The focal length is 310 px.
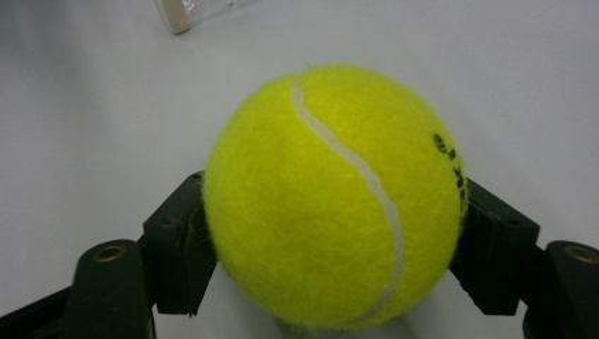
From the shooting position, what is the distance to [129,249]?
62mm

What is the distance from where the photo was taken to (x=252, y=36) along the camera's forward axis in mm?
160

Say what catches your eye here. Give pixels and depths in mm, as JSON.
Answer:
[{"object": "ball", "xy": [332, 197], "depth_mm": 52}]

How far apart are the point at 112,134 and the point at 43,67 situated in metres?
0.063

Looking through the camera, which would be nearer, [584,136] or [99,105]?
[584,136]

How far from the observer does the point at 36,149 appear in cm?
14.2

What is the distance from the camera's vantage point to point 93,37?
166 millimetres

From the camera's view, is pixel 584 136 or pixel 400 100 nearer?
pixel 400 100

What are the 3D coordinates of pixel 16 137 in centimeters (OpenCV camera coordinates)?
(-13.5, -1.5, 14.5)

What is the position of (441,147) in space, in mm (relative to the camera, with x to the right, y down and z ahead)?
(28, -4, 61)

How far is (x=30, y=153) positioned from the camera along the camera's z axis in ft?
0.465

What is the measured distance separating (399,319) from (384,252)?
0.069 metres

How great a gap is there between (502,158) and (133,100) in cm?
16.9

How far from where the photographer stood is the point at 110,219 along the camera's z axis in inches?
5.02

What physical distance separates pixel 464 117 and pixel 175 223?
12.6 centimetres

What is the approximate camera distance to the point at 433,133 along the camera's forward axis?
61 mm

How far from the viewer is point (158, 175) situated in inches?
5.26

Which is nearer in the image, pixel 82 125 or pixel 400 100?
pixel 400 100
